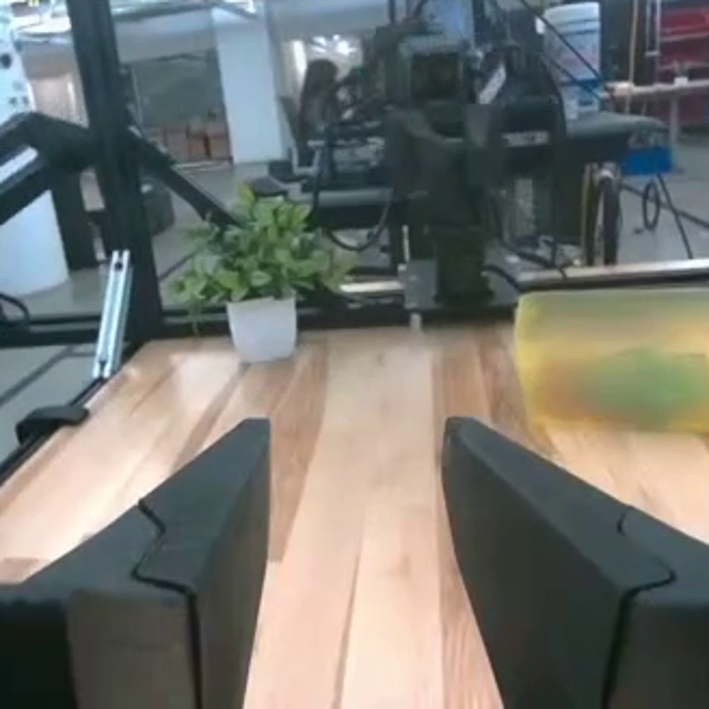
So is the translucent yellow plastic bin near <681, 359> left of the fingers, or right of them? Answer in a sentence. Relative to my fingers, the translucent yellow plastic bin near <681, 359> is on my right.
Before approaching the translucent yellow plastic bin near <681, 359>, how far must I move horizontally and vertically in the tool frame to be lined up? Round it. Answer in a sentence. To line the gripper up with the translucent yellow plastic bin near <681, 359> in its own frame, it should move 25 cm right and 13 cm down.
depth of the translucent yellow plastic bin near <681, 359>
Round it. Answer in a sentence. The z-distance from the camera to the translucent yellow plastic bin near <681, 359> is 46 cm.
